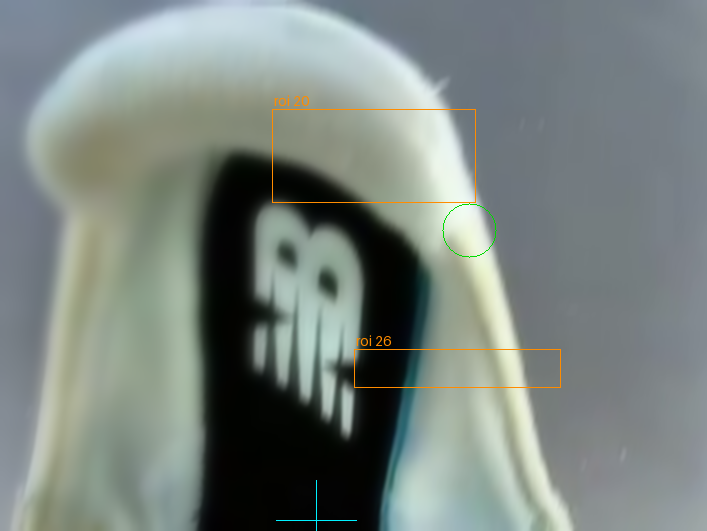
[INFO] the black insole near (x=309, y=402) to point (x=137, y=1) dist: 159mm.
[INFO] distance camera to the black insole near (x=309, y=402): 130mm.
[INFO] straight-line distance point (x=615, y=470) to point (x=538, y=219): 118mm.
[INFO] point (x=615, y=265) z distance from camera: 167mm.
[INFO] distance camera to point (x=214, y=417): 112mm.
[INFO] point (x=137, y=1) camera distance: 145mm.
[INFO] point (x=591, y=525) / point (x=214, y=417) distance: 183mm.
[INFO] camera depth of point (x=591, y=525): 175mm.
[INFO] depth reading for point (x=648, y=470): 176mm.
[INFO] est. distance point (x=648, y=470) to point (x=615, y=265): 101mm.
